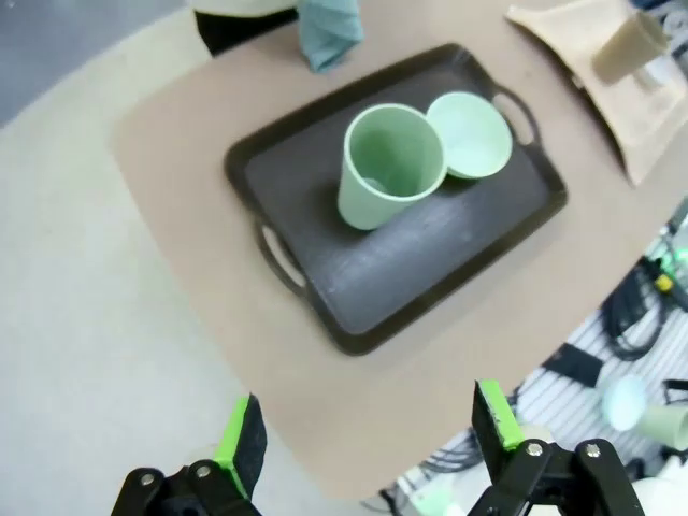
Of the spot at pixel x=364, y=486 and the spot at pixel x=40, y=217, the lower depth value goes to the spot at pixel x=364, y=486.
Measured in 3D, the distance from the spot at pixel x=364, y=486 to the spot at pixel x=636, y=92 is 840 millimetres.
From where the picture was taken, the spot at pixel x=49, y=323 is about 1160 millimetres away.
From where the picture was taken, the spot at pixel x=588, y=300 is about 497 millimetres away.
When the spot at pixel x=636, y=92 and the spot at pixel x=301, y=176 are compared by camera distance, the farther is the spot at pixel x=636, y=92.
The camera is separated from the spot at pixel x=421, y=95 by 499 millimetres.
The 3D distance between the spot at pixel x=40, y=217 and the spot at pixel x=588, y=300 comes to 1722 millimetres.
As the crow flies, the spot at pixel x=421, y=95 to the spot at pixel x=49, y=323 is 1448 millimetres.
